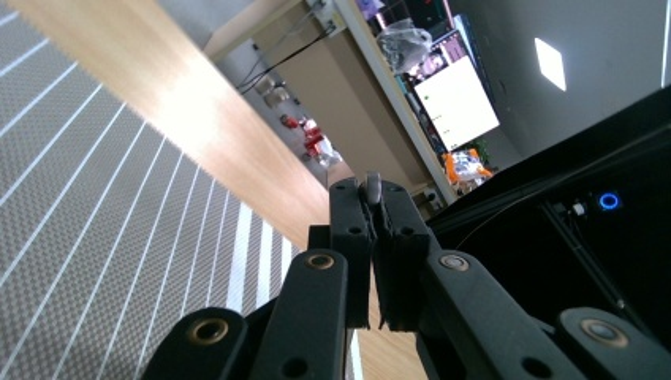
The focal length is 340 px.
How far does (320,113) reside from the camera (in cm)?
160.3

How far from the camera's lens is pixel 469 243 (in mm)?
1504

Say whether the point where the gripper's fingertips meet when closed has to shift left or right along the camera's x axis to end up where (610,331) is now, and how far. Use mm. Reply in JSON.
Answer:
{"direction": "right", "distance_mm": 34}

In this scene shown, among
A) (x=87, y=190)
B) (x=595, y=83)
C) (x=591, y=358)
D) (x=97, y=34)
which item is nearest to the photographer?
(x=591, y=358)

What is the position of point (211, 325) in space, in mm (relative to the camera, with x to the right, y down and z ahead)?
(-21, 22, 57)

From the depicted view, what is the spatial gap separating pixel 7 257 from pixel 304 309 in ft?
0.360

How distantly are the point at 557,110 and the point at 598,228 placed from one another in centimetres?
273.7

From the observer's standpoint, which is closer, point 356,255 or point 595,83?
point 356,255

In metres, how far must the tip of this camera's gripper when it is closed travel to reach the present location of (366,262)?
0.034

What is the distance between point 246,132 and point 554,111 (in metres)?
4.150

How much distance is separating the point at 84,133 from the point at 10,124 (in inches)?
1.02

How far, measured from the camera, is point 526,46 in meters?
3.425

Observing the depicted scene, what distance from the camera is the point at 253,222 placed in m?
0.234

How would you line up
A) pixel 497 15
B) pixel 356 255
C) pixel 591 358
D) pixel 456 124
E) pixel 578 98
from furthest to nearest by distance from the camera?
pixel 497 15
pixel 578 98
pixel 456 124
pixel 356 255
pixel 591 358

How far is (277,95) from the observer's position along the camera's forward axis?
82.98 inches

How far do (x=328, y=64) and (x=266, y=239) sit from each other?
1.329 metres

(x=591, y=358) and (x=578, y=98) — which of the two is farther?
(x=578, y=98)

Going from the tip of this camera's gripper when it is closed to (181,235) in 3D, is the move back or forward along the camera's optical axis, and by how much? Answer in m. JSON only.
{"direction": "forward", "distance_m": 0.059}

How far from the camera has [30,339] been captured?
4.07 inches

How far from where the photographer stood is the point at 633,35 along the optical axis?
2415 millimetres

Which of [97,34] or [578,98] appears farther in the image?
[578,98]

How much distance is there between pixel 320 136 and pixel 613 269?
177.5 centimetres

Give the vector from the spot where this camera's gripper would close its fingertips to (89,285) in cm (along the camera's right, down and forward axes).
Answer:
(-9.9, 2.7, 1.1)

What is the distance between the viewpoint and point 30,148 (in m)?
0.127

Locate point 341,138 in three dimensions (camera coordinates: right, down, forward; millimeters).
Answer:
(27, -258, 1712)

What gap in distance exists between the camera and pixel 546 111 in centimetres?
370.3

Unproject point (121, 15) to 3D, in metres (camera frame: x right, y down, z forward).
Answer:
(-0.130, -0.106, 0.207)
